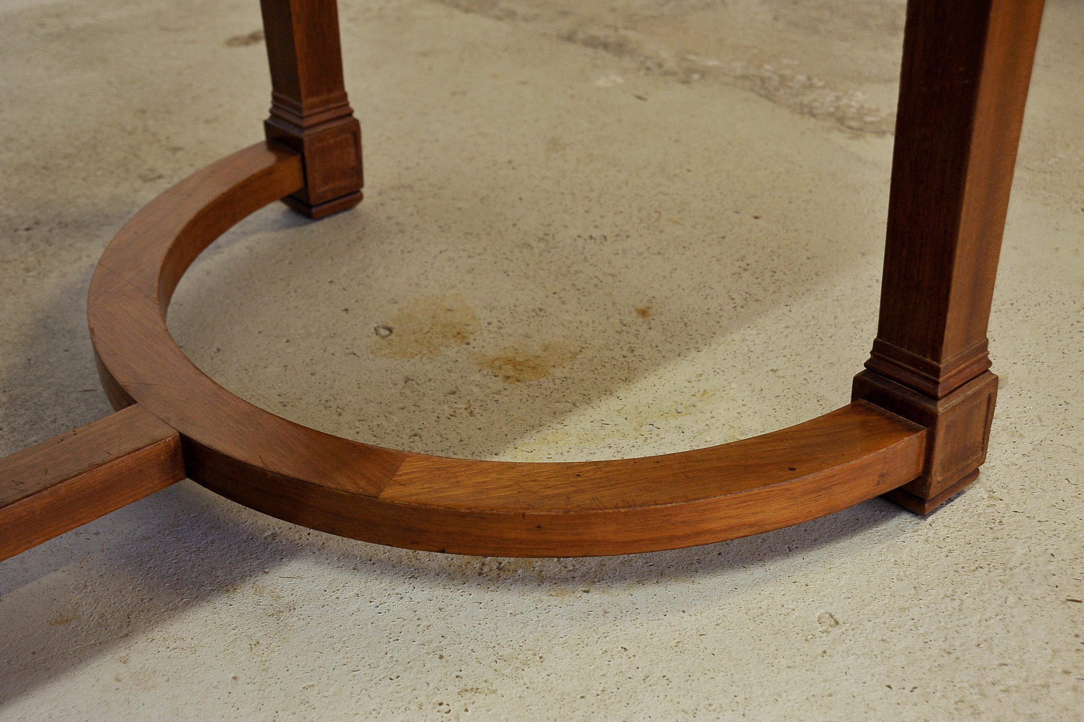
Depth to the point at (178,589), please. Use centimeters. Around 102.9 cm.
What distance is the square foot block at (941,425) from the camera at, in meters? I'd say 1.027 m.
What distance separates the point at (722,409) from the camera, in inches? The camera is 46.4 in from the point at (722,409).
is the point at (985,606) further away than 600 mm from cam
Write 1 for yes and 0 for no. 1
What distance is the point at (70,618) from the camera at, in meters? Looks like 1.010 m.
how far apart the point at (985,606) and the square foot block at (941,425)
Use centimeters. Around 11.5 cm, point to point.
